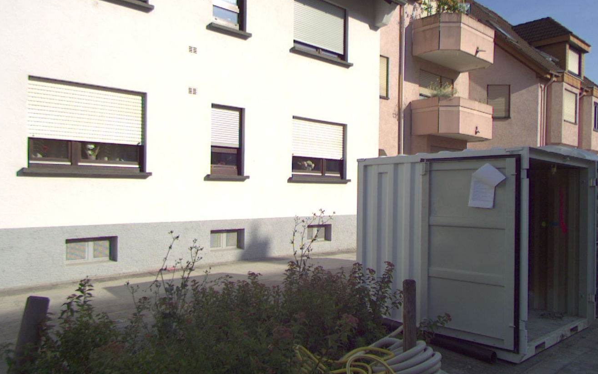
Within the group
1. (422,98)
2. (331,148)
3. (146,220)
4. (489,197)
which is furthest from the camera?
(422,98)

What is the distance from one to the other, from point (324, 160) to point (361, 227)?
7.61 meters

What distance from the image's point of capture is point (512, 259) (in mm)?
6064

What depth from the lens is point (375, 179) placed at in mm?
5377

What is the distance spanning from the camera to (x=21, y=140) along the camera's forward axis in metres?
6.33

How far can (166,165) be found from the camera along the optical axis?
7.84 meters

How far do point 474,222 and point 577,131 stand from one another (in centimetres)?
1962

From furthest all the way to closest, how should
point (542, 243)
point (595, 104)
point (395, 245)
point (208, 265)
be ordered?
1. point (595, 104)
2. point (208, 265)
3. point (542, 243)
4. point (395, 245)

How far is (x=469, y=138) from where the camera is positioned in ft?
59.6

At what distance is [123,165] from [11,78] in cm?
199

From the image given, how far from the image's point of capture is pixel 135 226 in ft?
24.4

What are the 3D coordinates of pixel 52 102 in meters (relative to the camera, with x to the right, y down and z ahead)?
(-3.71, -1.22, 6.67)

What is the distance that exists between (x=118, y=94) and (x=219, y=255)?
10.9 ft

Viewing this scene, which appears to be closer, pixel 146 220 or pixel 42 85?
pixel 42 85

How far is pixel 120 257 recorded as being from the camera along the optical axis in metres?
7.28

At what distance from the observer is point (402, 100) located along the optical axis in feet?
51.8

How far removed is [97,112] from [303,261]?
4.51 meters

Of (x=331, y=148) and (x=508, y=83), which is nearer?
(x=331, y=148)

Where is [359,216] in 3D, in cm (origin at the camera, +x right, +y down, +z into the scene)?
(72, 34, 545)

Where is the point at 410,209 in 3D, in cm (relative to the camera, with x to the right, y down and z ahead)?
(122, 24, 501)

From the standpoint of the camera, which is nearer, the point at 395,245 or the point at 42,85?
the point at 395,245

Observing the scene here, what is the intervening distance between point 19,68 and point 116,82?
1.39 m

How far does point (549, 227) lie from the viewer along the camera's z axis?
576 cm
